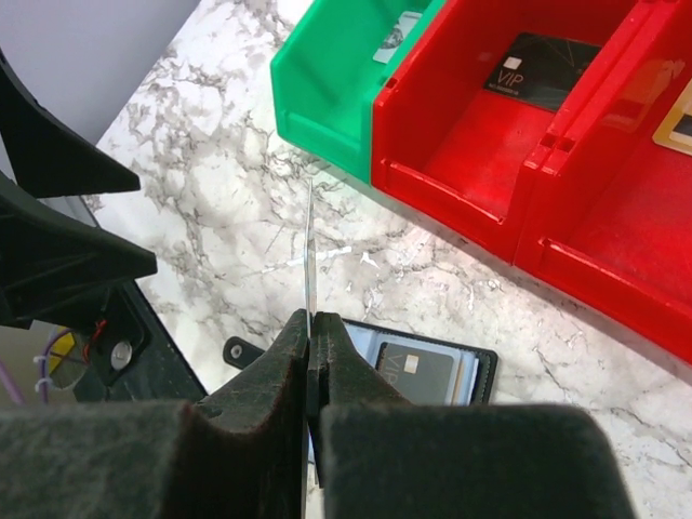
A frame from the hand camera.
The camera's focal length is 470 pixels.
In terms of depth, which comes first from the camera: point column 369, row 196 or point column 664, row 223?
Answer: point column 664, row 223
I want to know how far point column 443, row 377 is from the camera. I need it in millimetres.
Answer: about 288 mm
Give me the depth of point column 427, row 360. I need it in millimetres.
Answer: about 298 mm
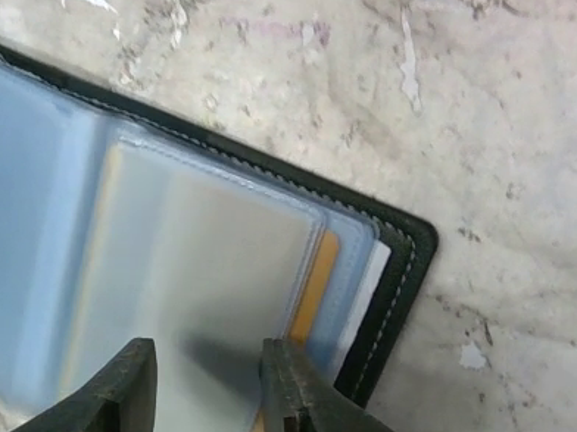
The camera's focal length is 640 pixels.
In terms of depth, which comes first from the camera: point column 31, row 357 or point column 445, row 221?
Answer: point column 445, row 221
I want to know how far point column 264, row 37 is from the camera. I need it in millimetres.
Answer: about 144 mm
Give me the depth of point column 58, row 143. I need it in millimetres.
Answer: about 164 mm
